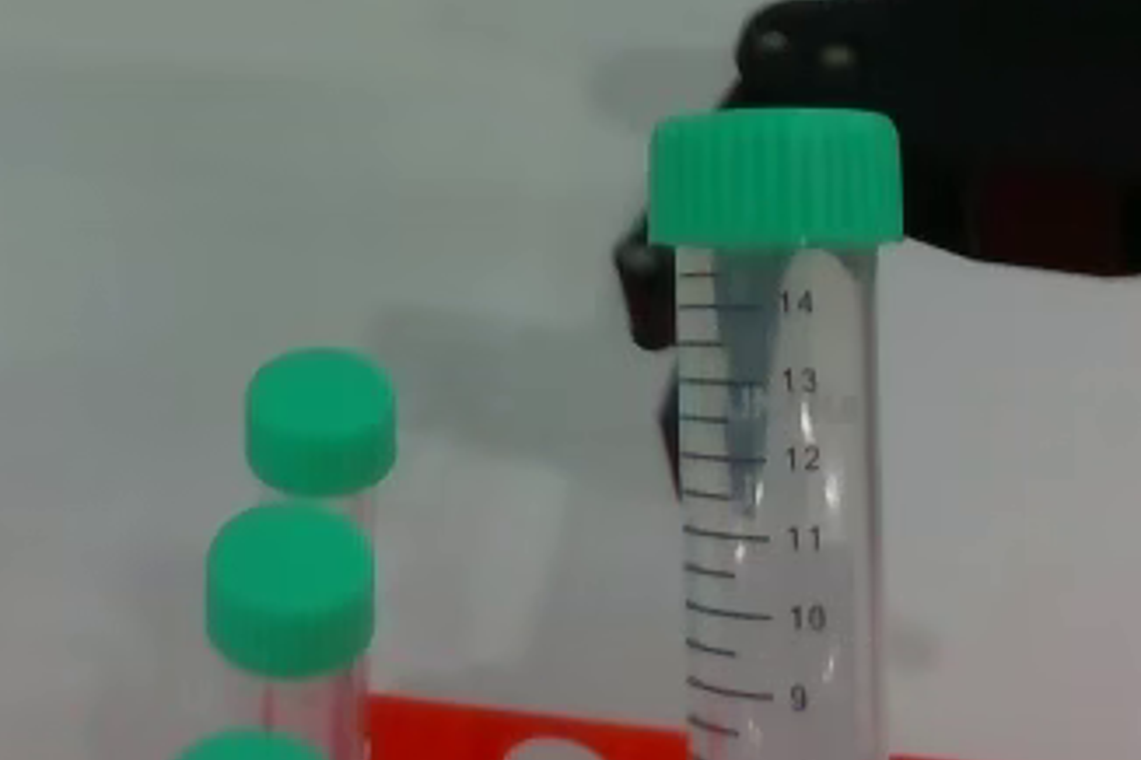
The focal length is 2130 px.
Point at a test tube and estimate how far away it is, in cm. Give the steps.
Position in the image: (292, 562)
Endpoints: (211, 642), (369, 642)
Span in pixels = 369 - 211 = 158 px
Physical span ≈ 1.9 cm
Depth = focal length * physical span / span in pixels = 2130 * 1.9 / 158 = 25.6 cm
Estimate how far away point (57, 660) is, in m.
0.408
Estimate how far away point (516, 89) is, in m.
0.617
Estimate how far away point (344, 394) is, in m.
0.290
